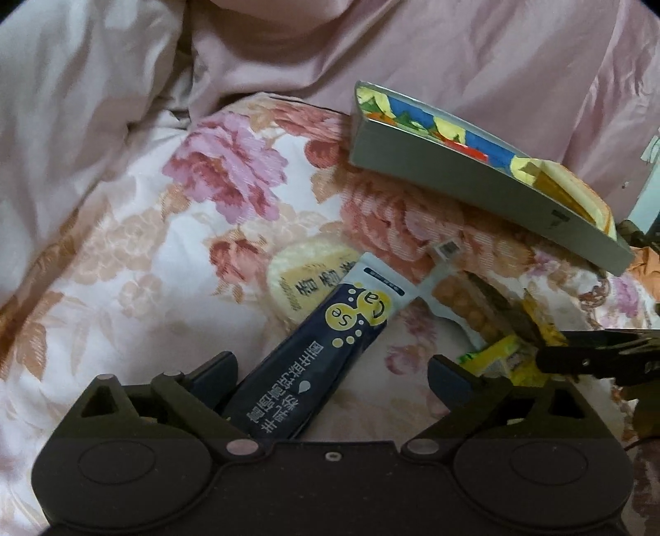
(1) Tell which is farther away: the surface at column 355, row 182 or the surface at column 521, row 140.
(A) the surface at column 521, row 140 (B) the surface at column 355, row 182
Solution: (A) the surface at column 521, row 140
